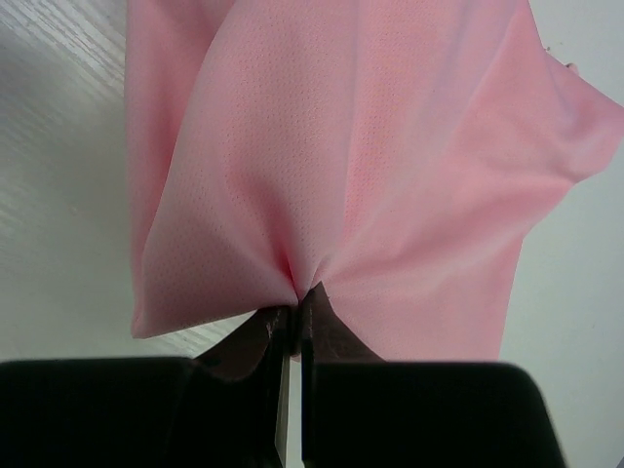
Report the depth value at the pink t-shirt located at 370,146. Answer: Approx. 14.3 cm
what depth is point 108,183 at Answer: Approx. 14.5 cm
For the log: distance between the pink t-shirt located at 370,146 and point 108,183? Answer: Approx. 10.0 cm
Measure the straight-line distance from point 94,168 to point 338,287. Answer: Approx. 10.7 cm
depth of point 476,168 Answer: Approx. 18.8 cm
